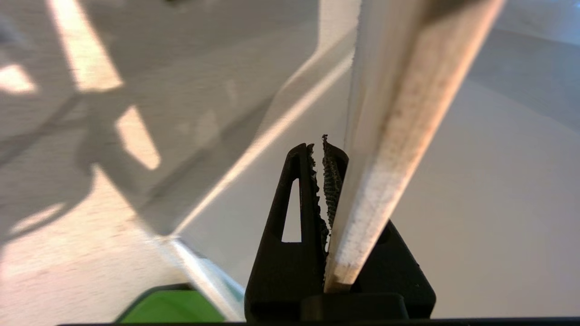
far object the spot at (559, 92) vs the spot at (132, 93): spot at (559, 92)
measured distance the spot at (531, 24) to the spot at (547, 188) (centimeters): 31.9
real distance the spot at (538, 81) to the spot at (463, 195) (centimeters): 24.2
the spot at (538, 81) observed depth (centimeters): 41.0
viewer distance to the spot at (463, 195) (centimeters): 31.7
